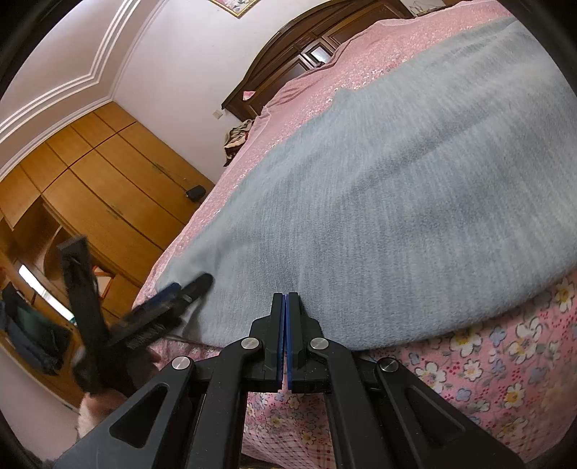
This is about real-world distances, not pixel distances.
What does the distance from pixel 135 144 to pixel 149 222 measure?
4.127ft

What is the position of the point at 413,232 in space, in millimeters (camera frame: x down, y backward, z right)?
(-4, -94, 60)

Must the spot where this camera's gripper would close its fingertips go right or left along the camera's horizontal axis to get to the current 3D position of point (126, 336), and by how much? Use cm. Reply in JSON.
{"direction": "left", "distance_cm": 14.6}

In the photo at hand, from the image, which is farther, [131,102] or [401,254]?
[131,102]

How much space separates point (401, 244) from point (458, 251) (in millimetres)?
29

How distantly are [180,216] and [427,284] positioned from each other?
2.904 m

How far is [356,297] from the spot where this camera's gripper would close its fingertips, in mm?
44

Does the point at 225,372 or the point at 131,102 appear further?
the point at 131,102

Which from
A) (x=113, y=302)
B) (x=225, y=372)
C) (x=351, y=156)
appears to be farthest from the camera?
(x=113, y=302)

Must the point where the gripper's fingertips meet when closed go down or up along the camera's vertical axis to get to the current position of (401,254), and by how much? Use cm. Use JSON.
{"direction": "up", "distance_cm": 3.1}

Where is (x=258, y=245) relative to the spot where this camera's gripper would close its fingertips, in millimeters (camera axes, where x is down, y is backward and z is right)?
(-33, -46, -24)

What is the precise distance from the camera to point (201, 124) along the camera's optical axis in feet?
8.222

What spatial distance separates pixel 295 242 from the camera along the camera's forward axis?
148 millimetres

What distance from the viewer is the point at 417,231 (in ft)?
0.304

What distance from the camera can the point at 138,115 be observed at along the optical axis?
7.903 feet

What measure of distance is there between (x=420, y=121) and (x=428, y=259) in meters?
0.097

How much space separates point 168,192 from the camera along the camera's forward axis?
2.560 metres

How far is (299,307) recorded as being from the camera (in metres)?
0.108

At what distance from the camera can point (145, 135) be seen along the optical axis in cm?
252.9

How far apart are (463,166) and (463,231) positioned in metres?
0.036

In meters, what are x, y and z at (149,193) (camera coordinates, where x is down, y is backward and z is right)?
(-0.604, -2.346, -1.722)

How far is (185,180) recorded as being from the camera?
282.1cm

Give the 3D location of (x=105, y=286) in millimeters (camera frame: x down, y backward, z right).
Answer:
(472, -1706, -1913)

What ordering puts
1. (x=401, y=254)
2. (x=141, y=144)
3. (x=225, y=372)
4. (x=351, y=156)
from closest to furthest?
(x=225, y=372) → (x=401, y=254) → (x=351, y=156) → (x=141, y=144)

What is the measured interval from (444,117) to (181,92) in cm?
316.0

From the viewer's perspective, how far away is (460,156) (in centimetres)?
8.4

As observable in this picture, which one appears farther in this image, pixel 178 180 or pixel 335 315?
pixel 178 180
